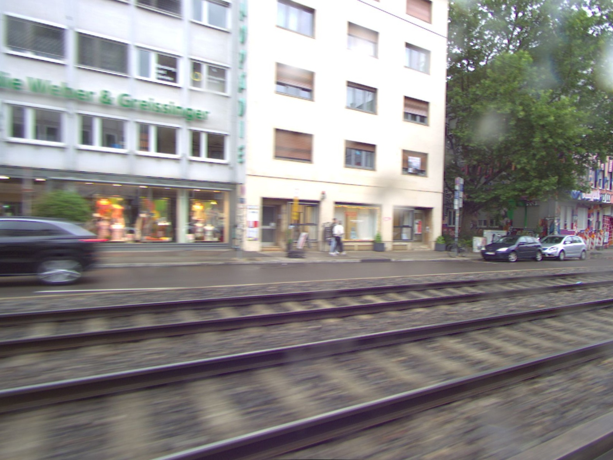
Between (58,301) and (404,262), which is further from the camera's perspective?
(404,262)

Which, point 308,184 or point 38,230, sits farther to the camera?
point 308,184

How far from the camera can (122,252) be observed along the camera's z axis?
9667mm

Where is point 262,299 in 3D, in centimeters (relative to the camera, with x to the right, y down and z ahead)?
(-86, 130, 734)

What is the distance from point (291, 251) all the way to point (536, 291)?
33.3 feet

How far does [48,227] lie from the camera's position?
9.18 meters

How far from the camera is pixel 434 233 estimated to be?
2530 cm

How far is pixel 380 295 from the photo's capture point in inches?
331

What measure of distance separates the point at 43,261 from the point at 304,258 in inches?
383

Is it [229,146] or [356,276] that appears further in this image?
[229,146]

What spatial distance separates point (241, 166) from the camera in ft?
62.9

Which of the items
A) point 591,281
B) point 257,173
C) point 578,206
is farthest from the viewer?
point 578,206

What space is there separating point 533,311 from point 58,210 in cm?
1615

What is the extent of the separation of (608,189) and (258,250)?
35.7 metres

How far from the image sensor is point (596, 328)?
610 centimetres

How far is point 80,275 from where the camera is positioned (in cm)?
919

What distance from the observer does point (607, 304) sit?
770 centimetres

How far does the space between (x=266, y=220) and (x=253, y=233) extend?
184cm

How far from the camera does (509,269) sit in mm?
13495

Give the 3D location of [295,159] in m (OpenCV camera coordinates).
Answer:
(-0.59, -3.56, 19.97)

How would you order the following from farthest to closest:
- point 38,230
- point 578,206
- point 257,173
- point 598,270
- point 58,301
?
point 578,206 > point 257,173 > point 598,270 > point 38,230 > point 58,301

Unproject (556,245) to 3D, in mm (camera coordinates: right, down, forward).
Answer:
(15287, 878, 22521)

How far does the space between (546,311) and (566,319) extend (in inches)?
13.1
